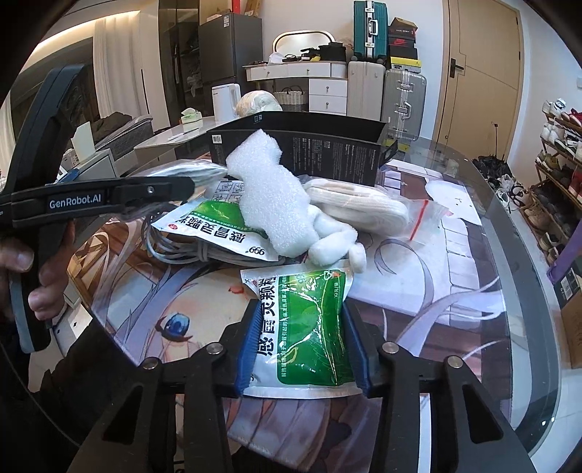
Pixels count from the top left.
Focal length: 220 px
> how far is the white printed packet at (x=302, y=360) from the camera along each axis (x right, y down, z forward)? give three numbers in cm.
(0.0, 5.2, 9.8)
